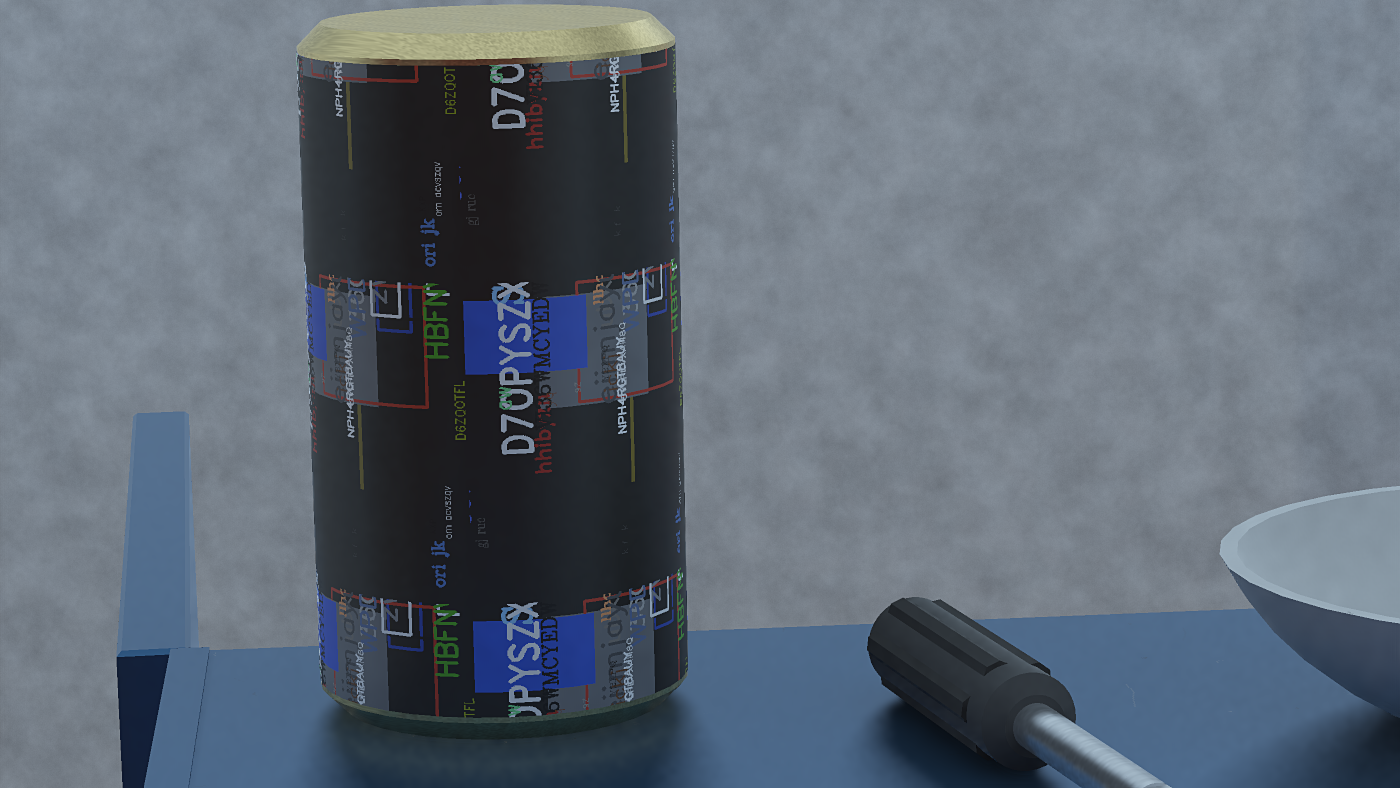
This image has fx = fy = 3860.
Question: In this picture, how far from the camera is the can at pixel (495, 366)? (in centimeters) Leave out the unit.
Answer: 65.1

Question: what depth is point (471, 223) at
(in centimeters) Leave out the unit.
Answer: 64.7

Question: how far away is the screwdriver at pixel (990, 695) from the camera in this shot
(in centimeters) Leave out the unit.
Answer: 63.5

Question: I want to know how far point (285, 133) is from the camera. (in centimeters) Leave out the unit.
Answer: 433.6

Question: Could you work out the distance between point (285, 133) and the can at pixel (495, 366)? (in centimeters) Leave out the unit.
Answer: 372.1

